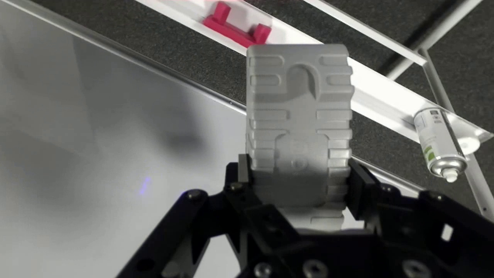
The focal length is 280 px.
What's the z-distance of the gray eraser from the camera? Use centimeters.
14.5 centimeters
Not the length, the width: how wide is the gray eraser? Use centimeters.
5.4 centimeters
From the image, estimate how long the gray eraser really is. Use centimeters.
8.6 centimeters
